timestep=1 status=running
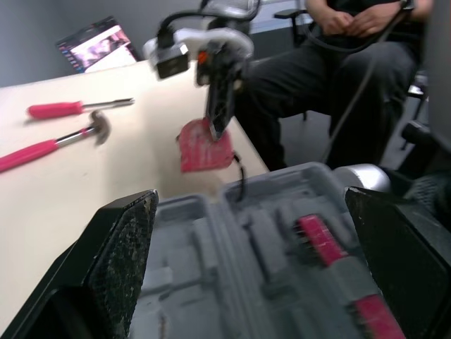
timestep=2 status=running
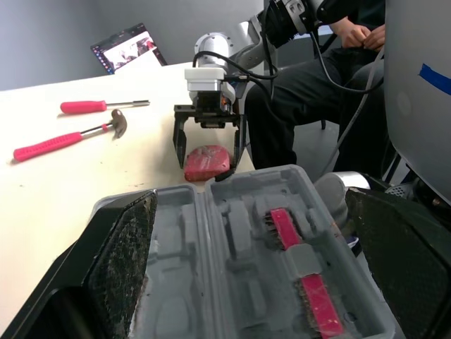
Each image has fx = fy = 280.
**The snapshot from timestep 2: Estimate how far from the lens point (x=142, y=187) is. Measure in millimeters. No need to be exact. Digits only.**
352

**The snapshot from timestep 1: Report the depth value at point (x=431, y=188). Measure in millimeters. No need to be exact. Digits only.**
291

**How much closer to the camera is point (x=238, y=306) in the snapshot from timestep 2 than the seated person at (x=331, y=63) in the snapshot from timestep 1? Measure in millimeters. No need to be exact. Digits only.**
686

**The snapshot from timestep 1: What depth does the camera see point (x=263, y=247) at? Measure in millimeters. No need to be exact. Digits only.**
232

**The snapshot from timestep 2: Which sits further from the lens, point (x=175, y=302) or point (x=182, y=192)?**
point (x=182, y=192)

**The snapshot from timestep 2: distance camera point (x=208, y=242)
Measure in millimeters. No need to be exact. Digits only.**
267

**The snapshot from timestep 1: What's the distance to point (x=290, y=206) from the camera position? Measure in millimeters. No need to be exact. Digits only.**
260

